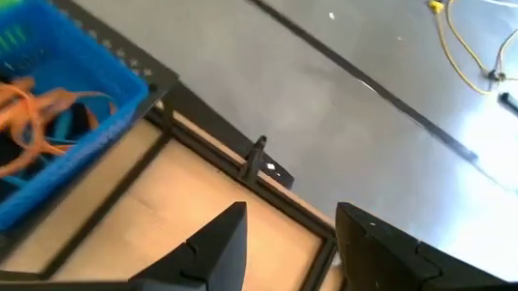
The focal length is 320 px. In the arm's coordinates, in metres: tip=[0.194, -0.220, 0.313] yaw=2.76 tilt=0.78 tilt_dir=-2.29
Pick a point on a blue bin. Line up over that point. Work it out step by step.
Blue bin: pixel (27, 42)
Spot straight below the gripper: (193, 264)
Offset right in the picture ≈ -0.164 m
Offset up in the picture ≈ 0.155 m
Picture right, in the arm's axes = (cos(yaw), sin(yaw)) = (cos(2.76), sin(2.76)) = (-0.928, 0.372)
Picture up, in the arm's axes = (-sin(yaw), cos(yaw)) = (-0.372, -0.928)
Move = offset right × picture right + offset up × picture up = -0.164 × (-0.928, 0.372) + 0.155 × (-0.372, -0.928) = (0.095, -0.205) m
New position = tip + move = (0.194, -0.220) + (0.095, -0.205) = (0.289, -0.425) m
Length of the move = √(0.095² + (-0.205)²) = 0.226 m
Lined up before the move (within 0.02 m)? 0.226 ≥ 0.02, so no
